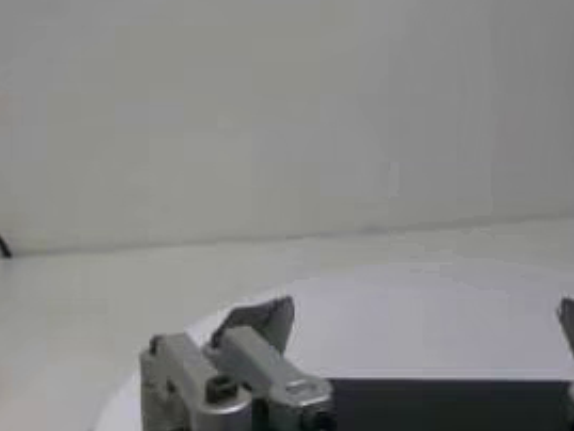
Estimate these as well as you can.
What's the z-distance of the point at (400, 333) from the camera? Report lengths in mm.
458 millimetres
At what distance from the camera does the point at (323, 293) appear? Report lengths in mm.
498 millimetres
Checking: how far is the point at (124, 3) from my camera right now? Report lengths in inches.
25.6 inches
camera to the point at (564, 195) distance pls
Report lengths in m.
0.645 metres
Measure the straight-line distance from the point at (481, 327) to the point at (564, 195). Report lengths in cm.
25.7 centimetres
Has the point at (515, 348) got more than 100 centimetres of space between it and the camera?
nope
